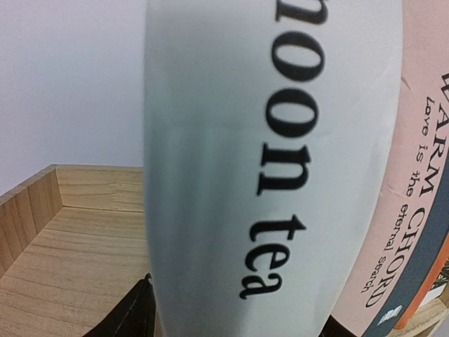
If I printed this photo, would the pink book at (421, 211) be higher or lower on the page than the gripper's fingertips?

higher

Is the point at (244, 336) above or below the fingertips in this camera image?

below

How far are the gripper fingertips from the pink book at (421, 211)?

8.6 cm

